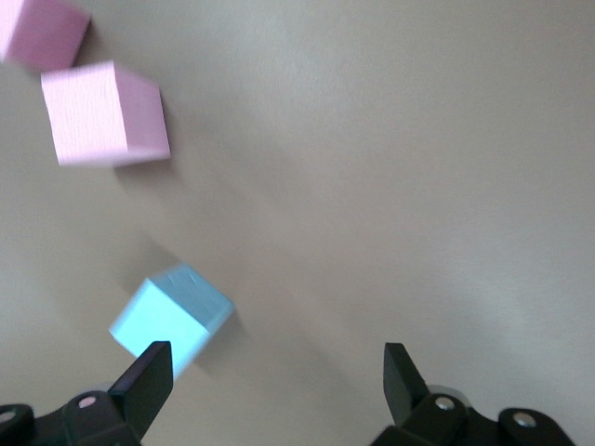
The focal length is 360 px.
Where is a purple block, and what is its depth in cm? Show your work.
Position in the image: (104, 109)
Edge pixels: (51, 124), (161, 105)
Size in pixels = √((161 - 51)² + (124 - 105)²) = 112 px
True size ≈ 8.4 cm
Distance from the camera = focal length · true size / size in pixels = 360 · 8.4 / 112 = 27.0 cm
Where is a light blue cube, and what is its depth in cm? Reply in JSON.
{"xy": [177, 307], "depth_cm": 27.5}
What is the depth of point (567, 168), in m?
0.277
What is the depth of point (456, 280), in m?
0.301
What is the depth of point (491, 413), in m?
0.314
